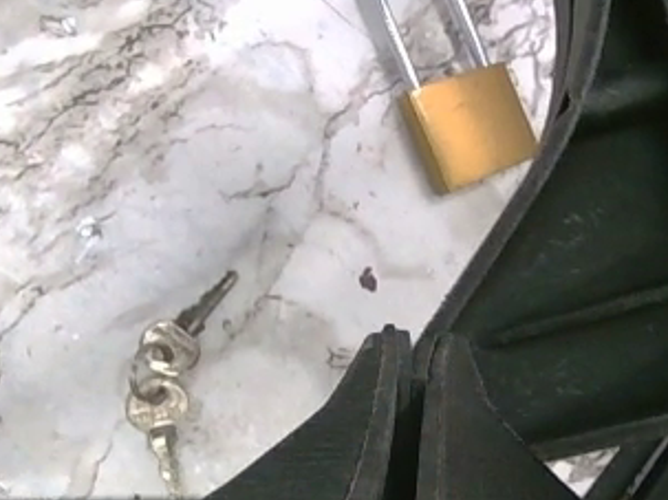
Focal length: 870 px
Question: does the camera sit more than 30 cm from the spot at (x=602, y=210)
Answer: No

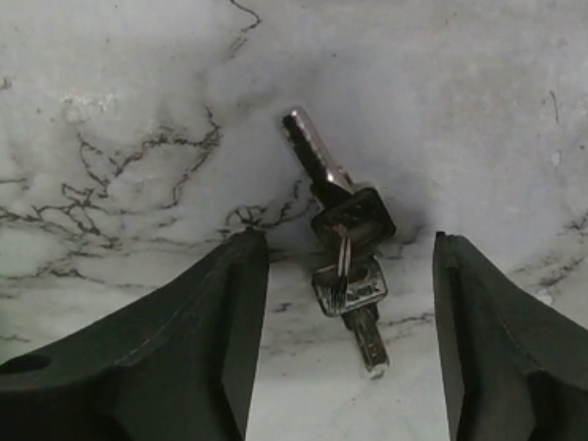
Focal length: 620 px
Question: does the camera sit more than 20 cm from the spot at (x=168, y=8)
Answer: No

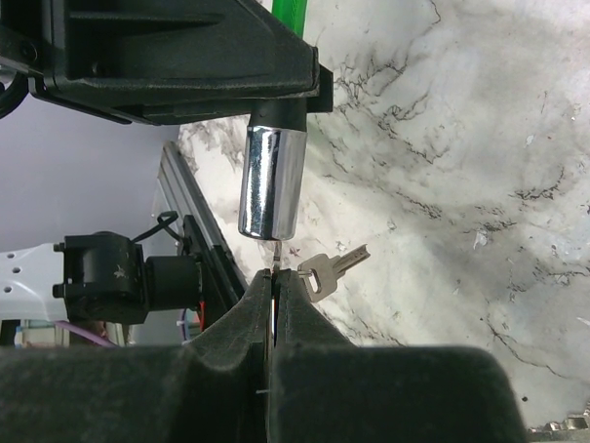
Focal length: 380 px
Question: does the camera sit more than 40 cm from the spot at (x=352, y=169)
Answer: No

